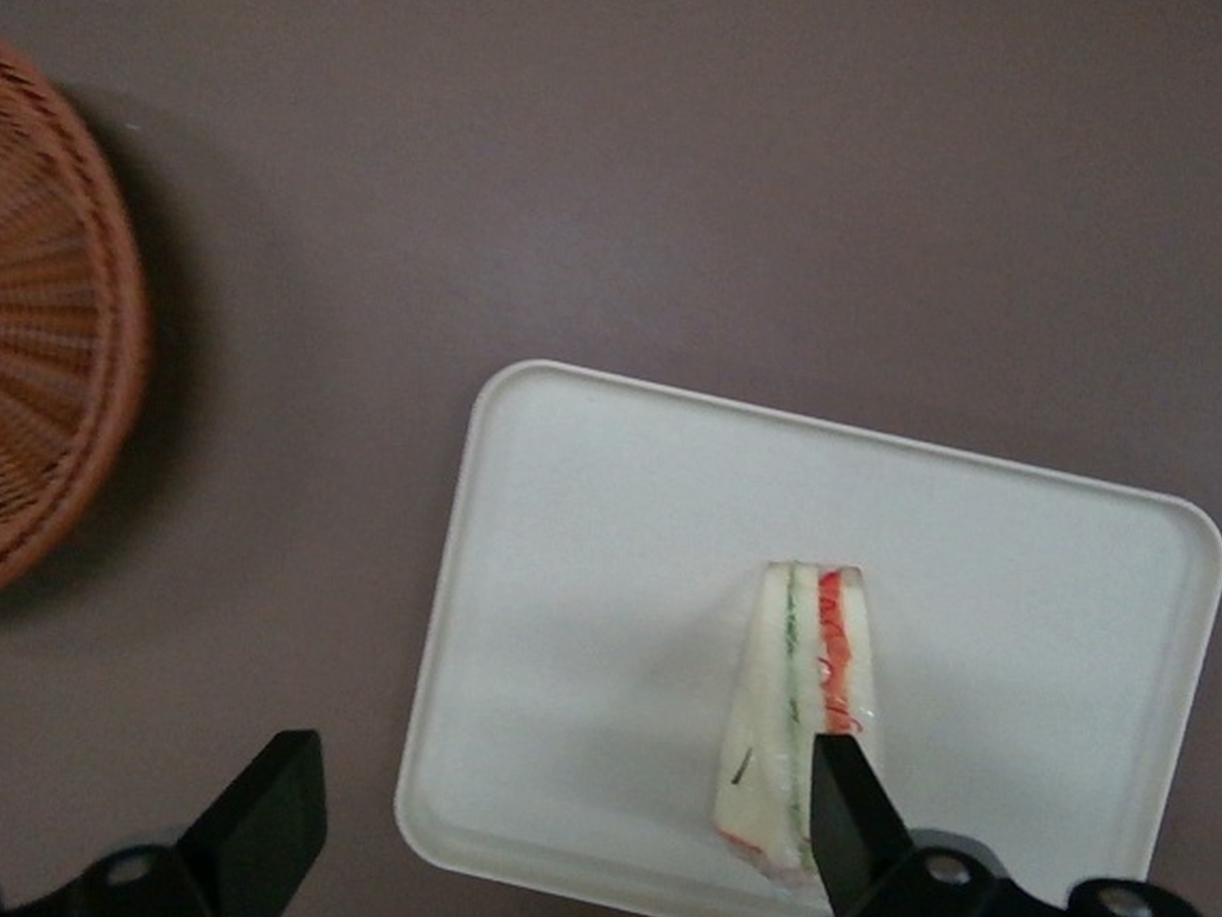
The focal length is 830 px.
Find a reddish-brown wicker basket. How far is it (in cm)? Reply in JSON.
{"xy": [43, 274], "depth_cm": 41.1}
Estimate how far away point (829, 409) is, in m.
0.414
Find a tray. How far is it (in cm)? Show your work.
Position in the image: (1041, 601)
Edge pixels: (433, 603), (1174, 764)
Apparent size = √((1174 - 433)² + (764 - 603)²) = 758 px
Physical size ≈ 38.3 cm
Distance from the camera = focal length · physical size / apparent size = 830 · 38.3 / 758 = 41.9 cm
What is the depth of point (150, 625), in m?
0.431
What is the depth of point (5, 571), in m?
0.379
